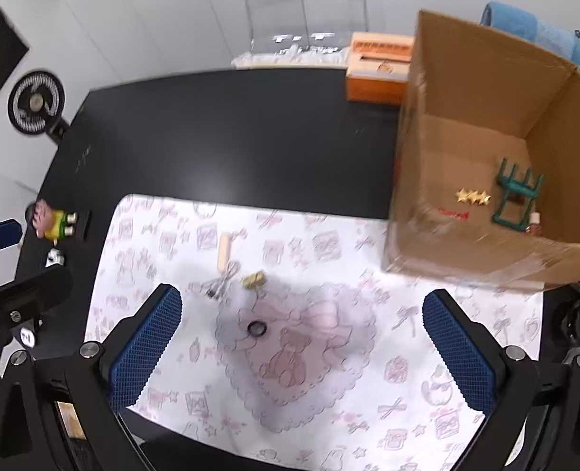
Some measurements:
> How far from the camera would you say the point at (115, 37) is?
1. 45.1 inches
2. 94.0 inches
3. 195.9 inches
1.
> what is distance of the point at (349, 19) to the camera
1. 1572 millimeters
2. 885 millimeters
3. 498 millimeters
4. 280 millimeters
2.
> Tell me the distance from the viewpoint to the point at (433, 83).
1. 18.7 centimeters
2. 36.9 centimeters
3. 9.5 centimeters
2.
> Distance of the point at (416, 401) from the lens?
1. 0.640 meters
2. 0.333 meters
2.
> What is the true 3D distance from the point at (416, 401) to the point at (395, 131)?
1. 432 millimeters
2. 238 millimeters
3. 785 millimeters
1.
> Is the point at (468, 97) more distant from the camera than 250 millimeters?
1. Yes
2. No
1.
